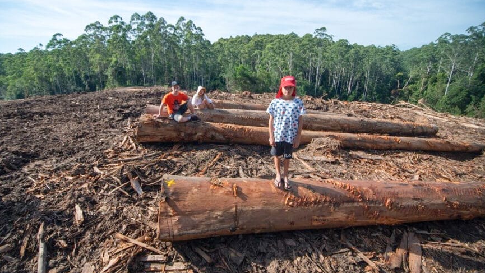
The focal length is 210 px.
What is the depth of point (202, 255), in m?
2.84
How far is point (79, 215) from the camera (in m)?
3.27
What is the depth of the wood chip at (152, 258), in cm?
272.5
